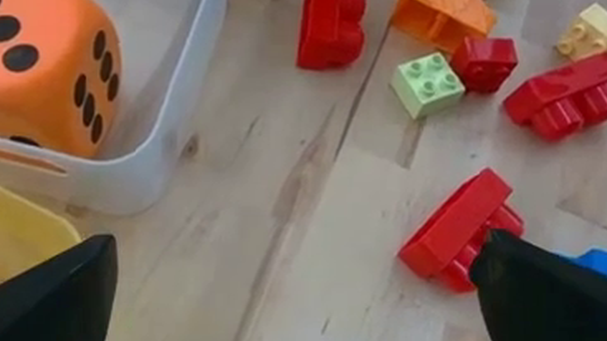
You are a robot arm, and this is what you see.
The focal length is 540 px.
[request] Which direction, right or left as seen by the camera, moves the red block at [334, 0] horizontally farther from the light green block at [427, 83]?
1: right
2: left
[reply] 2: left
[request] Which half of the photo, right or left, would you crop off to get rid of the orange die at [19, 50]?
1: right
2: left
[reply] 2: left
[request] The gripper is over the red block at [334, 0] and must go to the orange block at [442, 14]. Which way across the image should it move, right or left?
1: right
2: left
[reply] 1: right
[request] If this photo were flipped left to right, would the orange die at [19, 50] appear to the left or right of the light green block at [427, 83]?
1: left
2: right
[reply] 2: right
